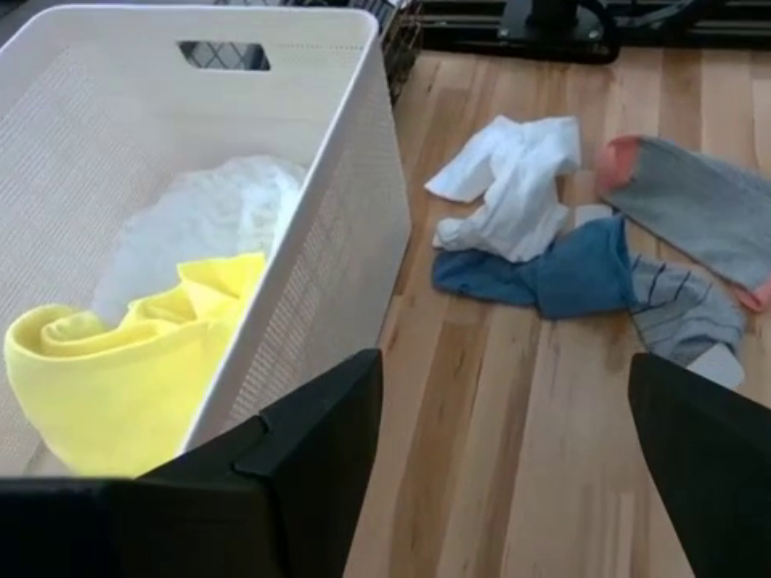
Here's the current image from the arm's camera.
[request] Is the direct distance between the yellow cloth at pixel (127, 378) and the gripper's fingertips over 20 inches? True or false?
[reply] false
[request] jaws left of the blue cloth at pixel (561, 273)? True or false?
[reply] true
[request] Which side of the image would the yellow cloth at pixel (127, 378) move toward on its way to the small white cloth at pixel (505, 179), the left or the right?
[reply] right
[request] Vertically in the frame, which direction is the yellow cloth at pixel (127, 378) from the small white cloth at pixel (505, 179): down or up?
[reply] down
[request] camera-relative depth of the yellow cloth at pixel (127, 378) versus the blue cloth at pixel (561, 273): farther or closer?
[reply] closer
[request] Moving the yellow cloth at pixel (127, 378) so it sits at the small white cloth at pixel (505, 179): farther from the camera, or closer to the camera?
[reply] farther
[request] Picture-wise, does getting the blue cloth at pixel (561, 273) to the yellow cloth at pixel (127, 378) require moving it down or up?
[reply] down
